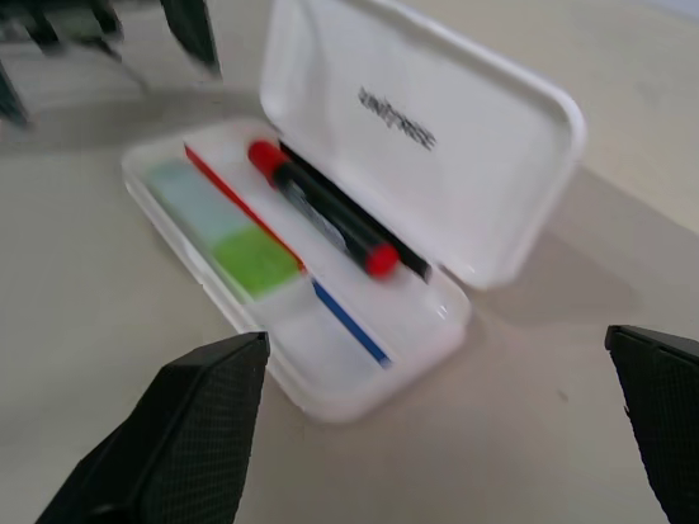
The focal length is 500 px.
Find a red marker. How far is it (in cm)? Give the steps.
Position in the image: (339, 225)
Opposite edges: (311, 220), (332, 195)
Apparent size = √((332 − 311)² + (220 − 195)²) = 33 px
Physical size ≈ 1.7 cm
Distance = focal length × physical size ÷ apparent size = 500 × 1.7 ÷ 33 = 25.8 cm
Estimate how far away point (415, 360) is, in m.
0.224
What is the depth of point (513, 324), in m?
0.251
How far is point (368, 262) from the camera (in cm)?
25.1
